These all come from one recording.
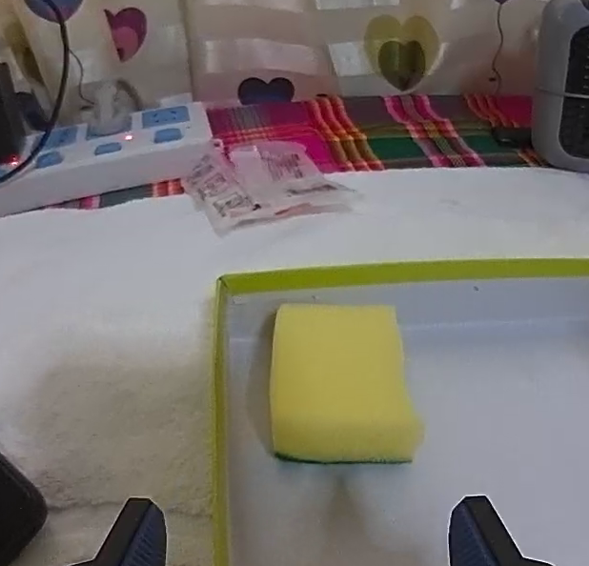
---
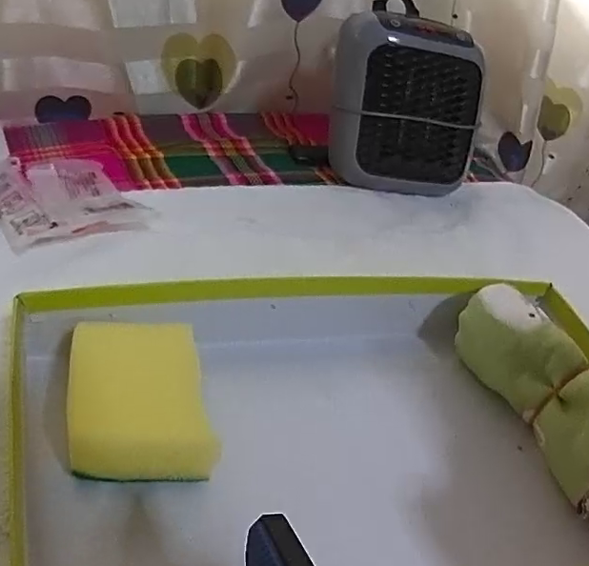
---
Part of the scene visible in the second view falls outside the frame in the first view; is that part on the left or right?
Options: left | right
right
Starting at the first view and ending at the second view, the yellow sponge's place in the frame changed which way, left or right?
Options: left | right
left
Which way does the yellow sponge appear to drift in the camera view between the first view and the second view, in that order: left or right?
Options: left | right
left
